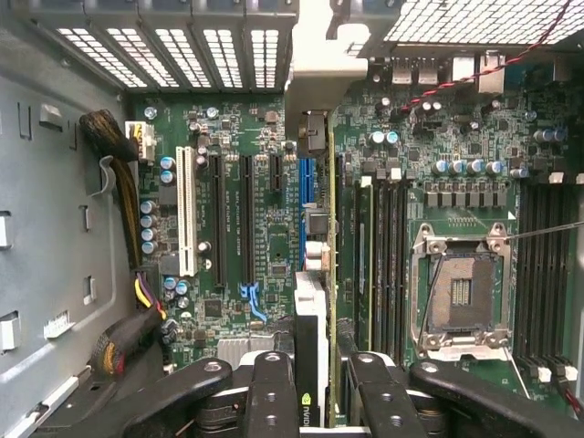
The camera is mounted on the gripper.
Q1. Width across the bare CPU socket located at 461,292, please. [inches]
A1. Probably around 3.0 inches.

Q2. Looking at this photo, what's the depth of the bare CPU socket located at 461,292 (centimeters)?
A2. It's 26.5 centimeters away.

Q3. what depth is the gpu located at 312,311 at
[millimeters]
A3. Approximately 125 millimeters.

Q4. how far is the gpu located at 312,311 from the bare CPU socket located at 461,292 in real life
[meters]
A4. ~0.184 meters

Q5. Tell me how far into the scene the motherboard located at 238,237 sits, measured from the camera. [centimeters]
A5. It's 25.3 centimeters away.

